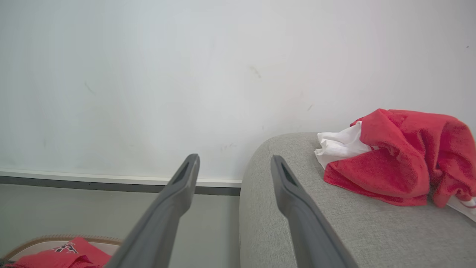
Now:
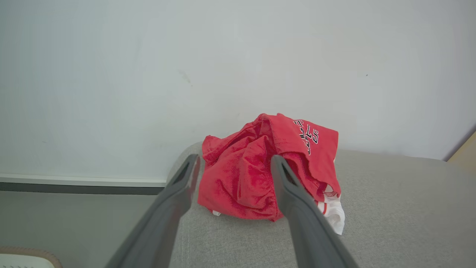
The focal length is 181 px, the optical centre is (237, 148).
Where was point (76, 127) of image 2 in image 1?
[154, 130]
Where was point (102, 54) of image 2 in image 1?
[180, 57]
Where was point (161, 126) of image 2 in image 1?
[230, 125]
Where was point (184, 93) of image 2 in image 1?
[253, 89]
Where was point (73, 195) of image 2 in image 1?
[148, 194]
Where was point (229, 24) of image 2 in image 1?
[302, 10]
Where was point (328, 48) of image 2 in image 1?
[415, 23]
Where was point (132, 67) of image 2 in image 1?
[206, 68]
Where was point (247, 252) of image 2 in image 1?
[379, 252]
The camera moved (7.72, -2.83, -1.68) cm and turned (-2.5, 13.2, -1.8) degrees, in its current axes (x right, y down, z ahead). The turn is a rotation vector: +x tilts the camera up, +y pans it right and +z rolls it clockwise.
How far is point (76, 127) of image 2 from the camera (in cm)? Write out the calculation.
In image 1: (154, 130)
Lens distortion: too large to triangulate
Depth ≈ 46.6 cm
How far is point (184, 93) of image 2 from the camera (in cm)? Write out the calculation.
In image 1: (253, 89)
Lens distortion: small
Corrected for the turn = (253, 89) rotated by (2.5, -13.2, 1.8) degrees = (213, 80)
Disparity in x = 213 - 184 = 29 px
Pixels from centre = 213 - 237 = -24 px
Depth = (focal length * move right - pixels from centre * move ahead) / disparity = (181 * 7.72 - (-24) * (-1.68)) / 29 = (1397.32 - 40.32) / 29 = 1357 / 29 = 46.8 cm
